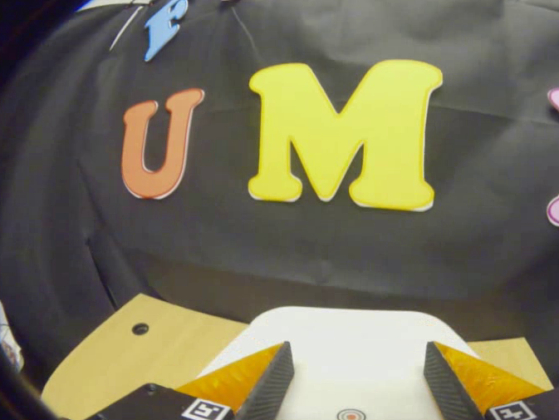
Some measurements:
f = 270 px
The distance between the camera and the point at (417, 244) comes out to 16 in.
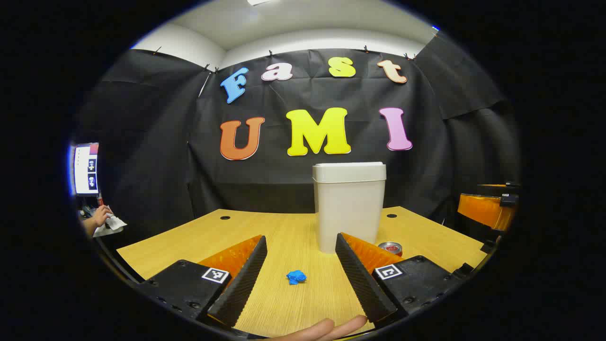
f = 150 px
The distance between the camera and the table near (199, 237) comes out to 16 in.
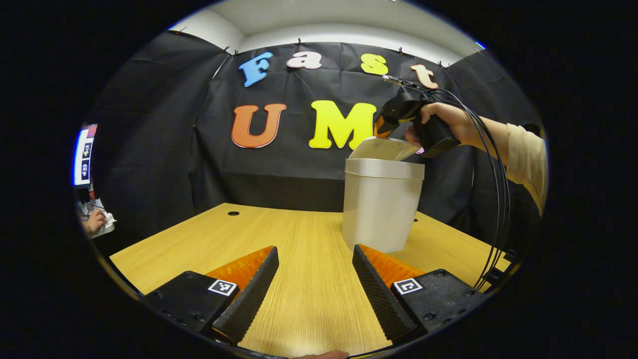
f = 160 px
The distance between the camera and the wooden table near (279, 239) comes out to 17 in.
